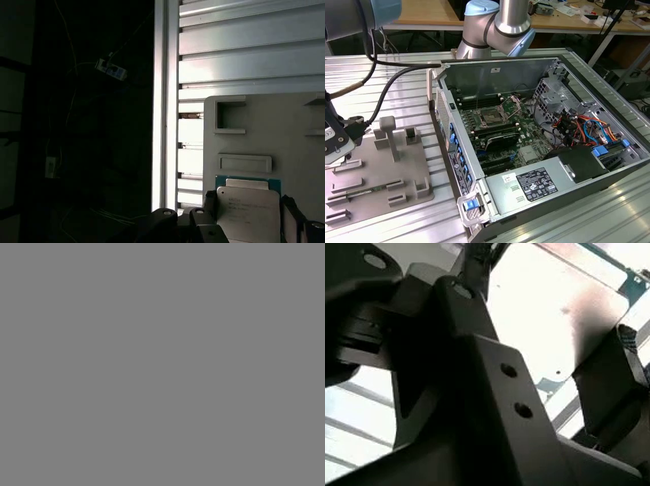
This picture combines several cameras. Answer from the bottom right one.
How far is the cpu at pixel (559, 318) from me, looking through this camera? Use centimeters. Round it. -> About 15 centimeters.
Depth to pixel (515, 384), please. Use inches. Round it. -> Approximately 4 inches.
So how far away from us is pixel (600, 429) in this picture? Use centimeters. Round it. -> It's roughly 14 centimeters from the lens.
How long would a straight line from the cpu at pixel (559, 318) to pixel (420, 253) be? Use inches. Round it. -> Close to 4 inches.
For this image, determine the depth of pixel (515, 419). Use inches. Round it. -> Looks like 3 inches.
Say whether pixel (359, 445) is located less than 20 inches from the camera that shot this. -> Yes
